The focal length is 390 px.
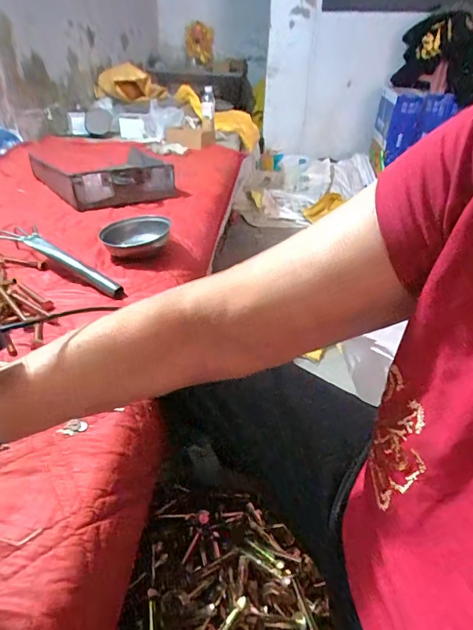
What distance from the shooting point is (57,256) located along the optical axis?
2.207 feet

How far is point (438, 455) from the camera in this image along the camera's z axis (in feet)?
0.724

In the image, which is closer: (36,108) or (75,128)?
(36,108)

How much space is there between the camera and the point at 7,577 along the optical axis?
11.94 inches

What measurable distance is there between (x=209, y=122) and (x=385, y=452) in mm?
2328

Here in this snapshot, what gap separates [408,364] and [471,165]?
11.4 cm

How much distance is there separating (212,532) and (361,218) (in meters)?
0.518

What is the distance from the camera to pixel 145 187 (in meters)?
1.012

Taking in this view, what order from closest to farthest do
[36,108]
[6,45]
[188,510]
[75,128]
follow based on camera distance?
[188,510]
[6,45]
[36,108]
[75,128]

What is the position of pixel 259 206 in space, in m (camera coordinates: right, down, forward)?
(0.152, -0.700, 2.527)

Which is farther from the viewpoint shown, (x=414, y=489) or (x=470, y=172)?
(x=414, y=489)

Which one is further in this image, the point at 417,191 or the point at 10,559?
the point at 10,559

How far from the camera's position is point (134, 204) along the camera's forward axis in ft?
3.290

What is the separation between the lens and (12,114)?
4.901ft

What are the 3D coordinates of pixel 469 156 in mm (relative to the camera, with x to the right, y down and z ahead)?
(117, -79, 195)

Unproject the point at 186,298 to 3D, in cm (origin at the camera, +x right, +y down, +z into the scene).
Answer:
(-3.7, -1.3, 28.9)

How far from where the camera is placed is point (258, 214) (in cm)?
244.2

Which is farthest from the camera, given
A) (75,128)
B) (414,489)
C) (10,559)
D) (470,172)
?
(75,128)

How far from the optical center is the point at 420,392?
0.232 meters

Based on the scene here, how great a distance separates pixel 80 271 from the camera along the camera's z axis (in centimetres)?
65.9

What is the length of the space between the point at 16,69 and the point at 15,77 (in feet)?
0.155

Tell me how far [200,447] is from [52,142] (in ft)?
4.425

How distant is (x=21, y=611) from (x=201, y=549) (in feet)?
1.001
